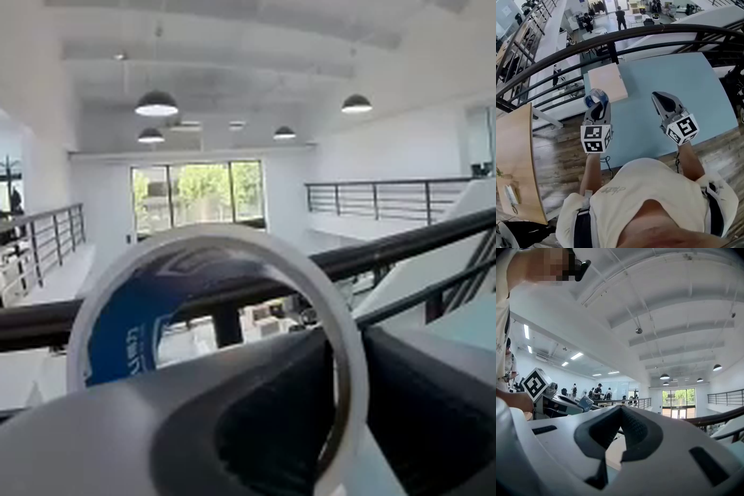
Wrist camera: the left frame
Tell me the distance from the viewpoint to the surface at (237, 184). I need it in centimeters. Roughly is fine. Close to 736 cm.
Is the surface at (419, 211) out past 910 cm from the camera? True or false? False
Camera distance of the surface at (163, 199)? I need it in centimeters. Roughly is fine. Approximately 723 cm.
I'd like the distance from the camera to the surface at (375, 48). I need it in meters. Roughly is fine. About 4.55 m from the camera.
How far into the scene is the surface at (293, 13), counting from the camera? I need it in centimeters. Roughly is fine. 390 cm from the camera.
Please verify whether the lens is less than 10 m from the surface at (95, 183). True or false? True
